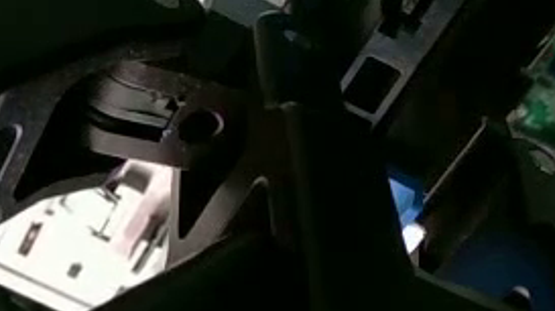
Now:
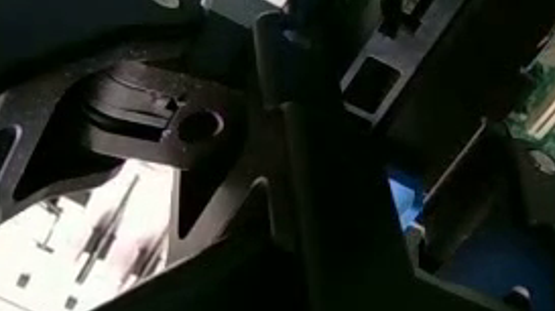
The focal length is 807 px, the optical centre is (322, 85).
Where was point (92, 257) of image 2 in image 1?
[151, 245]
